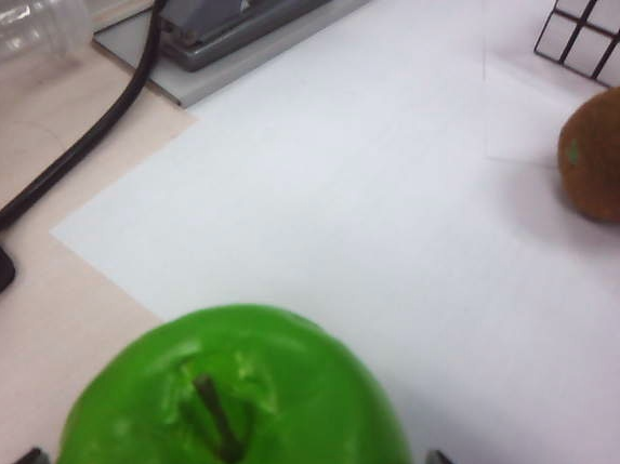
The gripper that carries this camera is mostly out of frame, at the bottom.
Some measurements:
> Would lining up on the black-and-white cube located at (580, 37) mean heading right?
yes
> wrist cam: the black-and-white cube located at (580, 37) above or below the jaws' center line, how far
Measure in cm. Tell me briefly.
Target offset 5.7 cm up.
